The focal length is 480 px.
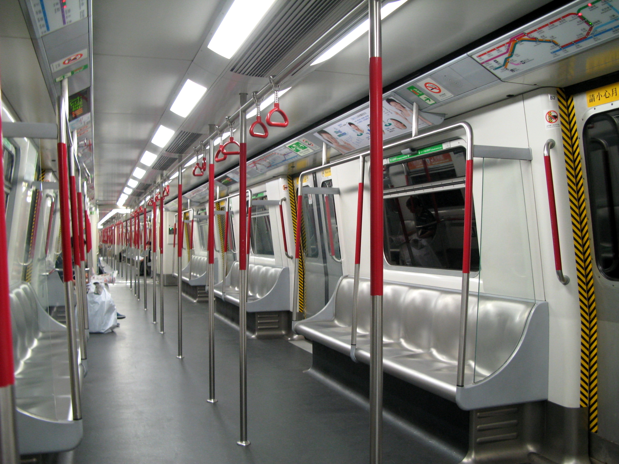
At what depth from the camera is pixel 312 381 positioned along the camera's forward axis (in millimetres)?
5035

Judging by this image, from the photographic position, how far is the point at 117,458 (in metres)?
3.24

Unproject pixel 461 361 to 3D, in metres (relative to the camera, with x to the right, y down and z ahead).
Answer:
(0.93, 0.80, 2.95)

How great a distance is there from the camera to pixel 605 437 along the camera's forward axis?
3096mm

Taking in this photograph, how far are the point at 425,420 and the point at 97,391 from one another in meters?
3.17

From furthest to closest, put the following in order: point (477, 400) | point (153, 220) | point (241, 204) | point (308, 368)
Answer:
point (153, 220) → point (308, 368) → point (241, 204) → point (477, 400)

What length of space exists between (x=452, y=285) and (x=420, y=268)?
1.80 feet

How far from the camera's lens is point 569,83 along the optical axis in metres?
3.26

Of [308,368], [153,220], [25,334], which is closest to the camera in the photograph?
[25,334]

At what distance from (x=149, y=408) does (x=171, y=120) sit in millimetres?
3058

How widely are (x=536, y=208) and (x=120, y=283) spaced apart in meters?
16.3

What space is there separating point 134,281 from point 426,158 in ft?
46.4

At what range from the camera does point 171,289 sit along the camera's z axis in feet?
48.8

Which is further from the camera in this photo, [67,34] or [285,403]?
[285,403]

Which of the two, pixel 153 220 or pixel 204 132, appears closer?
pixel 204 132

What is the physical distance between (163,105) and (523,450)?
176 inches

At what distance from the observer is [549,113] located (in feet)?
10.9

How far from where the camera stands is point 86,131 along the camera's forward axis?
5.68 m

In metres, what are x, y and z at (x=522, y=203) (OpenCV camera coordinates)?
(1.47, -0.19, 3.30)

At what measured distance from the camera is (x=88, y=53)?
3377 mm

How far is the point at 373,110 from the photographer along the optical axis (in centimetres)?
187

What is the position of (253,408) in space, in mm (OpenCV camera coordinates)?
(-494, 1545, 4215)
